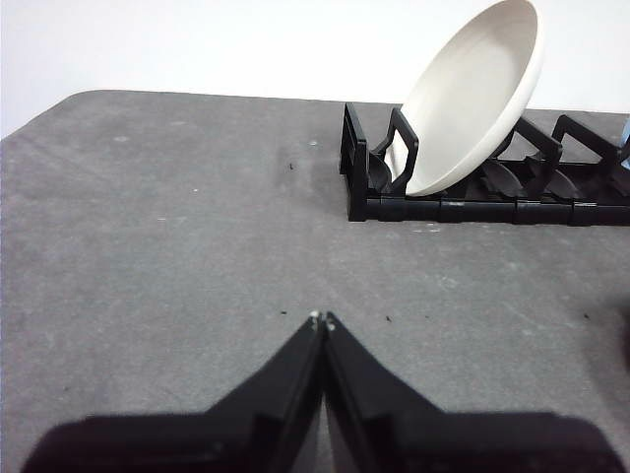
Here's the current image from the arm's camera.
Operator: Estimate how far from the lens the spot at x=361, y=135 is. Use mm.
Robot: ~410 mm
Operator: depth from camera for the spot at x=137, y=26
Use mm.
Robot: ~684 mm
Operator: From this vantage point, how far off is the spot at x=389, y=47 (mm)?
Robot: ~721 mm
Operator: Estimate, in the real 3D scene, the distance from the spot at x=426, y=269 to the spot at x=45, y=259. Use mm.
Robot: ~298 mm
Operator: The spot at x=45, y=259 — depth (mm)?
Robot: ~346 mm
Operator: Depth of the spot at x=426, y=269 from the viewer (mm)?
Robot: ~364 mm
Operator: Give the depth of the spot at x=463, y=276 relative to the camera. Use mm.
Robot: ~358 mm
